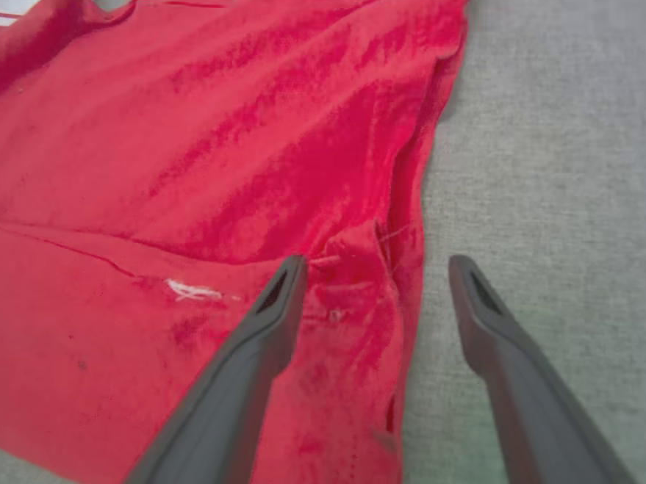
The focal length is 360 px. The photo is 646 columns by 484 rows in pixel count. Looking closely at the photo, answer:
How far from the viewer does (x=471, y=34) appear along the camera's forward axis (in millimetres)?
148

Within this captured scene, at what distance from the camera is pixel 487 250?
113mm

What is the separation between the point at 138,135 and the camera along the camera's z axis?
179 mm

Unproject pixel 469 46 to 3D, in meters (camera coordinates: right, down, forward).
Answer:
(0.062, -0.084, 0.146)

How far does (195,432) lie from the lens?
0.062 m

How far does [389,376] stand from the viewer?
0.106m

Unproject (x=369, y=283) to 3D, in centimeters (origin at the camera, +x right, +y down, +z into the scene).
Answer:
(1.6, 1.4, 12.0)

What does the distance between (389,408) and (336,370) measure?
0.020 m

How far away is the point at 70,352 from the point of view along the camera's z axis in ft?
0.479

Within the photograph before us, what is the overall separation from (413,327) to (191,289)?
8.1cm

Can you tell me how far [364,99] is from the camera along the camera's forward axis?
136 millimetres

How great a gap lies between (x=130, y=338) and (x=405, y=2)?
0.578 feet

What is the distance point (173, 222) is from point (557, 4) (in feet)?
0.623

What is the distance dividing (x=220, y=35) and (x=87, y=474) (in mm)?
196

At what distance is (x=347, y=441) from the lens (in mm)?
106

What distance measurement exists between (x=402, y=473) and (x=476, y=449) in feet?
0.074

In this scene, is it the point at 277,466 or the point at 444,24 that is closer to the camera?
the point at 277,466

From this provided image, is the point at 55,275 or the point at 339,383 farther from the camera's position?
the point at 55,275

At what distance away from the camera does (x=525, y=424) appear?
0.186 feet

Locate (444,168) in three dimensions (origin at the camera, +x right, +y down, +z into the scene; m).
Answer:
(0.044, -0.027, 0.127)

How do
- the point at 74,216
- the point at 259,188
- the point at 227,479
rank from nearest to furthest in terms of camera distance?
the point at 227,479, the point at 259,188, the point at 74,216

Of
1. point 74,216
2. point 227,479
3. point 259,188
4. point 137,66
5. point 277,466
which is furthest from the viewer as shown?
point 137,66

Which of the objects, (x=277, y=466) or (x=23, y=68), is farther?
(x=23, y=68)
